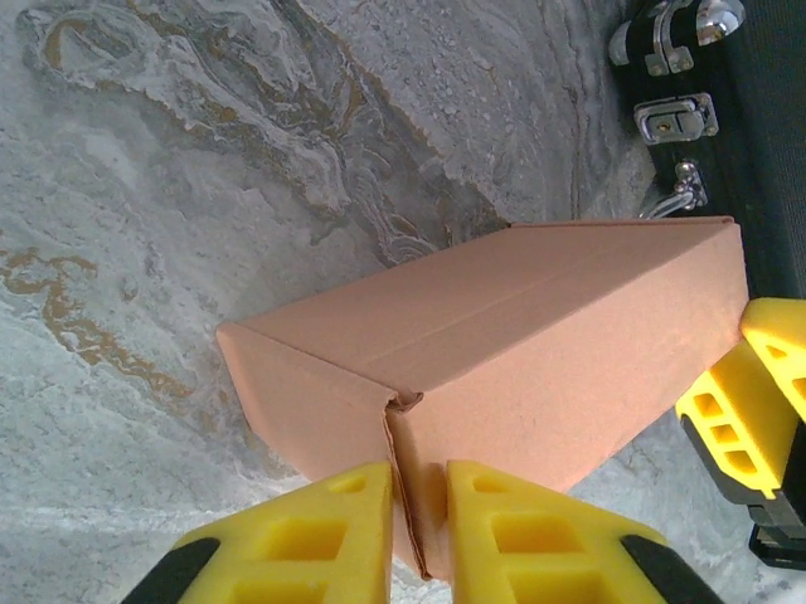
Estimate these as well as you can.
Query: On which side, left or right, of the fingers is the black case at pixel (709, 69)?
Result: right
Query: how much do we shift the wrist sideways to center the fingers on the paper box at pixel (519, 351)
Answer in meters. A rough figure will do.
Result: right: 0.02 meters
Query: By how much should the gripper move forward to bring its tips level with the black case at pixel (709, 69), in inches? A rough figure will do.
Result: around 8 inches
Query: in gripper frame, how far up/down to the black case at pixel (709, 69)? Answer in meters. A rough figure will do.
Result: up: 0.07 meters
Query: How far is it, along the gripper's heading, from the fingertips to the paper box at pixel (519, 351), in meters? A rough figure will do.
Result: around 0.02 meters
